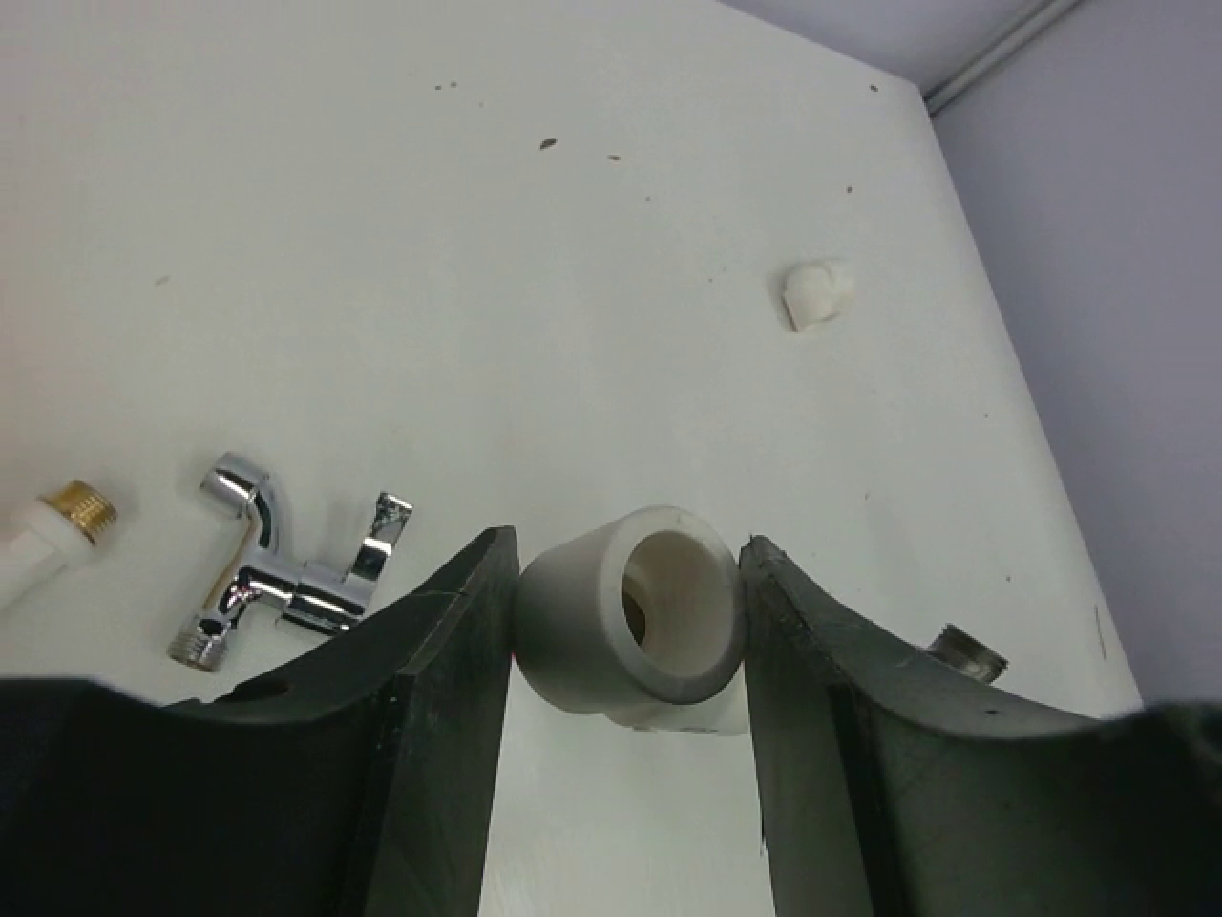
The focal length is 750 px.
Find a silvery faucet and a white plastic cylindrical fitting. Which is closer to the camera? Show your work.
Silvery faucet: pixel (325, 600), depth: about 29.4 cm
White plastic cylindrical fitting: pixel (673, 621), depth: about 13.7 cm
Comparison: 13.7 < 29.4
Closer: white plastic cylindrical fitting
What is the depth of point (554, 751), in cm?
35.1
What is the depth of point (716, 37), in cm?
62.6
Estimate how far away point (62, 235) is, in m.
0.305
